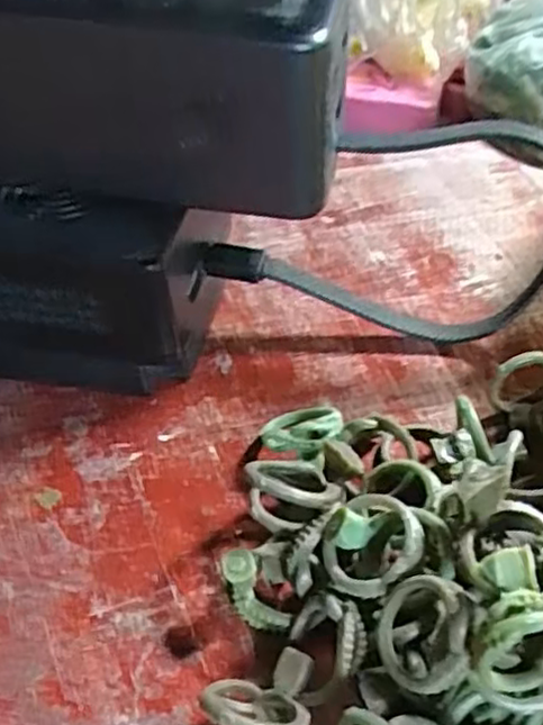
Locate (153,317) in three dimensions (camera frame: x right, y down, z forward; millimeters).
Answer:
(-32, -12, 225)

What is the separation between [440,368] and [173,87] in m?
0.113

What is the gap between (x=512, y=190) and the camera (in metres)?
0.321

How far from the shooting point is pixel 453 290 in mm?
277

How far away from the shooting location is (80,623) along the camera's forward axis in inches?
7.32

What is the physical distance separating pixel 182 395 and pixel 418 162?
0.159 m

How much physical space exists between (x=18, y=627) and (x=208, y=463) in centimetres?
6.5

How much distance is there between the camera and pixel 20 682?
6.93 inches

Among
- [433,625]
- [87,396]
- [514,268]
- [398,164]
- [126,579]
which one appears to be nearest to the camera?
[433,625]

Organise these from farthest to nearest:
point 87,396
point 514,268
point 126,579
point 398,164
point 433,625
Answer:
1. point 398,164
2. point 514,268
3. point 87,396
4. point 126,579
5. point 433,625

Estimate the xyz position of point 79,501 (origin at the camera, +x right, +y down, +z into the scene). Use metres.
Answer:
(-0.051, 0.038, 0.213)

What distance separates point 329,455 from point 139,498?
0.054 m

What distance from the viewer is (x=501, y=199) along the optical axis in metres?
0.317

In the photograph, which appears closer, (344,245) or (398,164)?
(344,245)

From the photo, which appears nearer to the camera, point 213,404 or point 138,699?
point 138,699

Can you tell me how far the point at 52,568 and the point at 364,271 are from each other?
0.150 m

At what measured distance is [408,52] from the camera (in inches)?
14.78

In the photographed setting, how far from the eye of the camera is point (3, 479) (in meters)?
0.219

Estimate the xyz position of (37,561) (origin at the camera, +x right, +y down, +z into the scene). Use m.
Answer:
(-0.058, 0.050, 0.199)

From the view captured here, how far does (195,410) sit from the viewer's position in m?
0.236

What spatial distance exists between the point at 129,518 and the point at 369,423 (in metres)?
0.068

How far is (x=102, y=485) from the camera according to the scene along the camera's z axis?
8.55 inches
